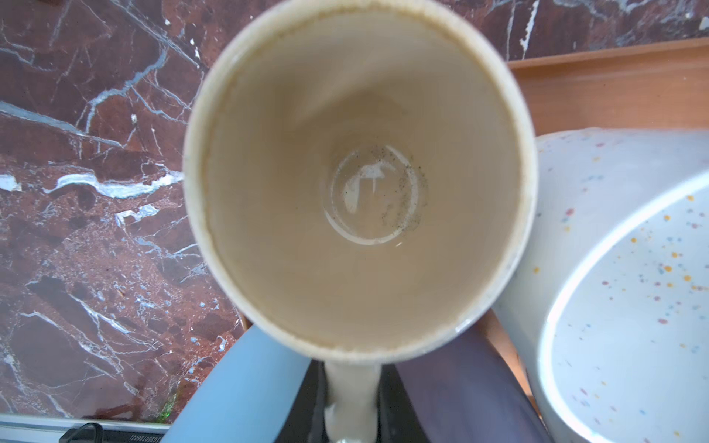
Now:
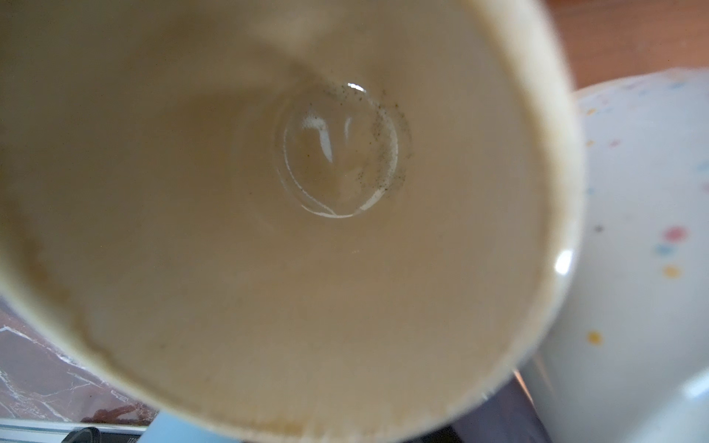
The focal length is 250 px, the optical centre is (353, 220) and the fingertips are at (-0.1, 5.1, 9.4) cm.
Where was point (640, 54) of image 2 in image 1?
[584, 115]
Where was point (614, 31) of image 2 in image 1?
[566, 99]
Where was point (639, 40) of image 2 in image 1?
[583, 106]
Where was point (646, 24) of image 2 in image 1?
[586, 96]
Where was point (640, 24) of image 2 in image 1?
[583, 96]
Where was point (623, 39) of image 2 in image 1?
[573, 105]
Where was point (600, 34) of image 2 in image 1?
[557, 101]
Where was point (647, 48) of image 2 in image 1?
[589, 112]
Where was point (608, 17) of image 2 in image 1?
[561, 90]
